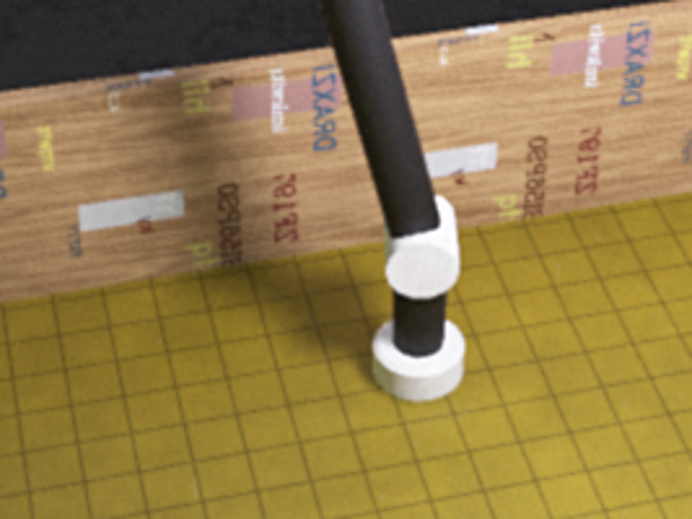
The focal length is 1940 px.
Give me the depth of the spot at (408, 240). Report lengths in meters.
1.47 m
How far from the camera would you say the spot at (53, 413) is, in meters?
1.56 m
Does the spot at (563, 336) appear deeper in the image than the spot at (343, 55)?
yep
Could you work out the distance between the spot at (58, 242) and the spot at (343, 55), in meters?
0.38 m
